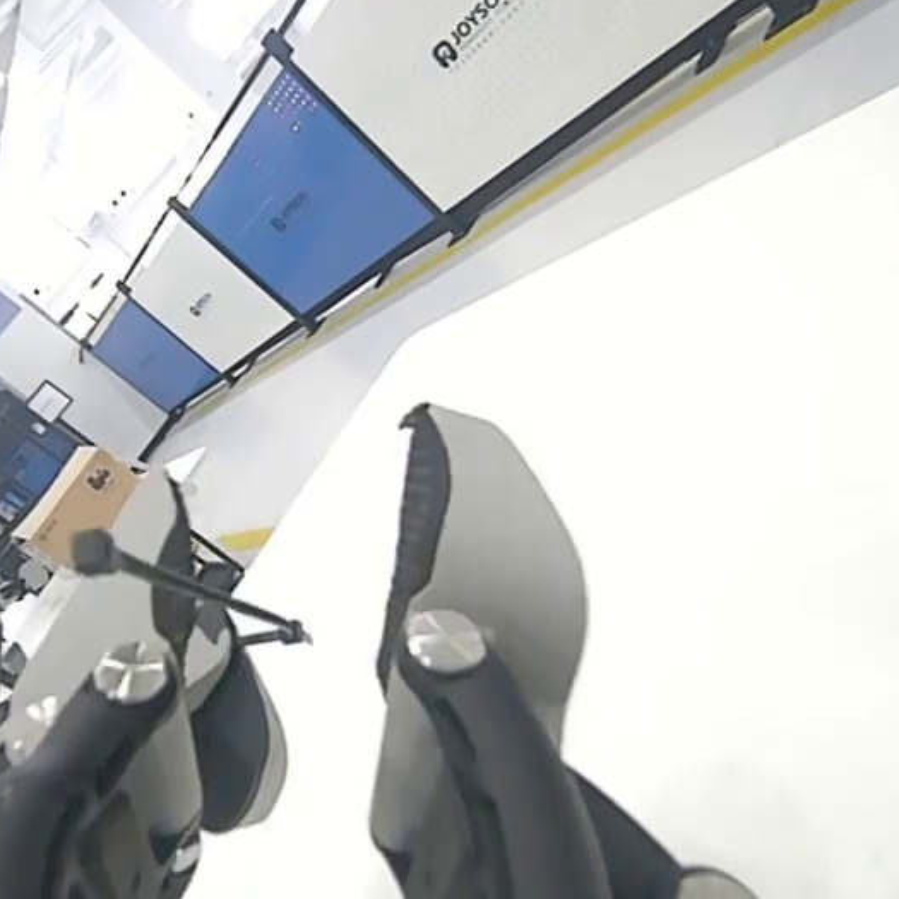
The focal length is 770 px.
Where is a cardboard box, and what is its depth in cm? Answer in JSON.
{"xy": [91, 488], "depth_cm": 167.6}
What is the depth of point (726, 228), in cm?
41.5
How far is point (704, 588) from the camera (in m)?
0.283
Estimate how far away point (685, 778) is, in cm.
24.4
